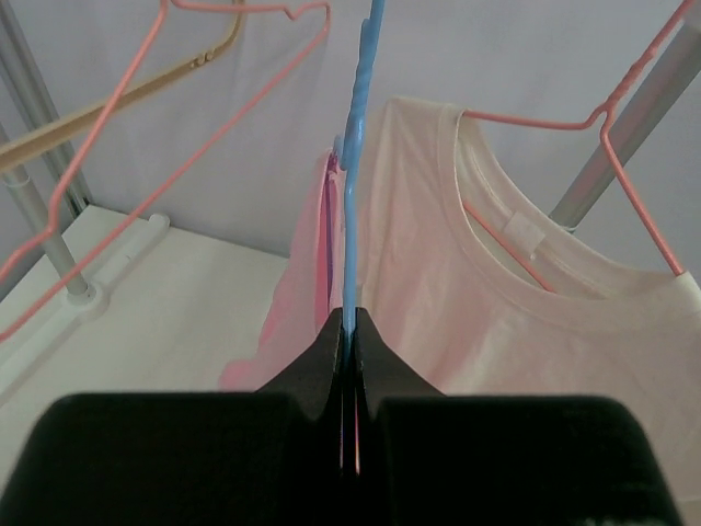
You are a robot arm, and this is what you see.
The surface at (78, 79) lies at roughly 0.570 m from the camera.
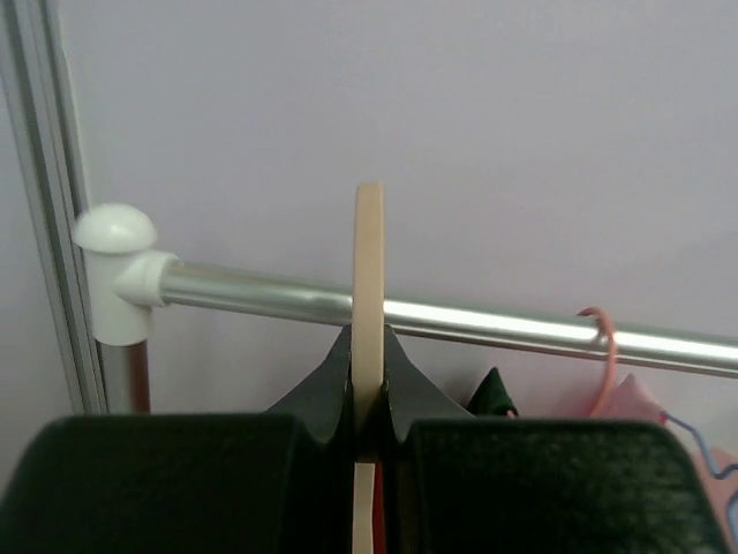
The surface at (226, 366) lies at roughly 0.485 m from the camera.
